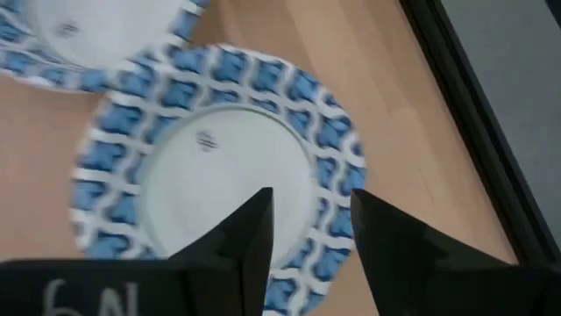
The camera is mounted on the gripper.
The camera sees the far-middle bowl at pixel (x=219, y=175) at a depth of 0.21 metres.
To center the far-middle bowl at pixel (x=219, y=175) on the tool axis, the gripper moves 0.05 metres left and 0.03 metres down.
